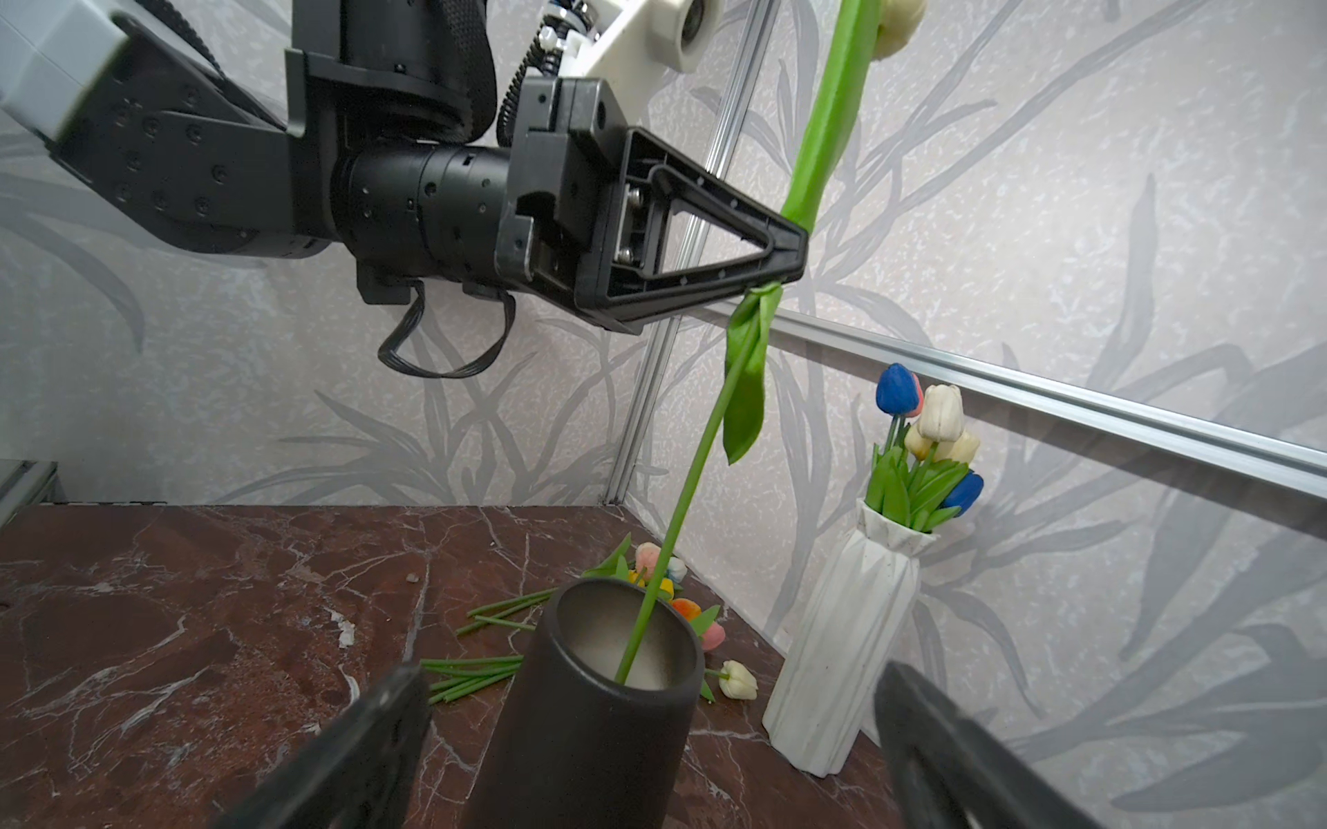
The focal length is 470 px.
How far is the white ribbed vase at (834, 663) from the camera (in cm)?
42.9
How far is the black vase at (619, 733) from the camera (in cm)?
18.6
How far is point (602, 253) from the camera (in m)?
0.18
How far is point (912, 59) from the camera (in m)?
0.60
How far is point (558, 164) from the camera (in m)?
0.16
